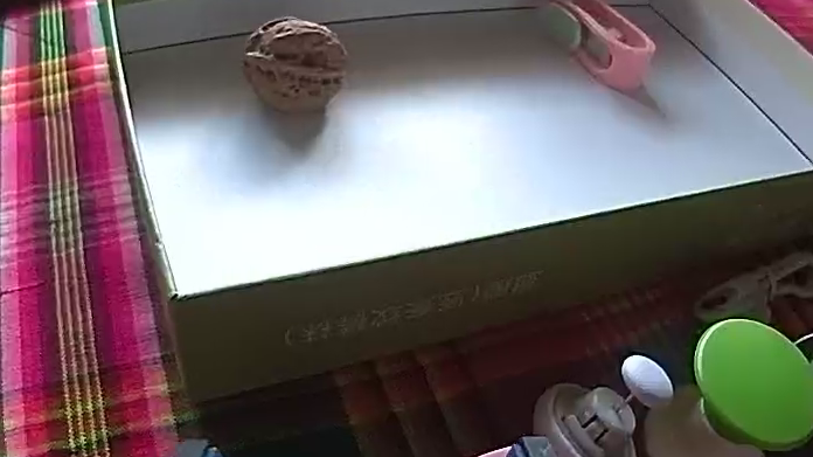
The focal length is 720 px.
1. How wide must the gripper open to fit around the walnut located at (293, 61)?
The walnut located at (293, 61) is approximately 3.0 cm in width.
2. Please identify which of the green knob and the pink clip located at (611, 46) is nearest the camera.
In the comparison between the green knob and the pink clip located at (611, 46), the closer to the camera is the green knob.
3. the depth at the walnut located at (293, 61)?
The walnut located at (293, 61) is at a depth of 20.3 cm.
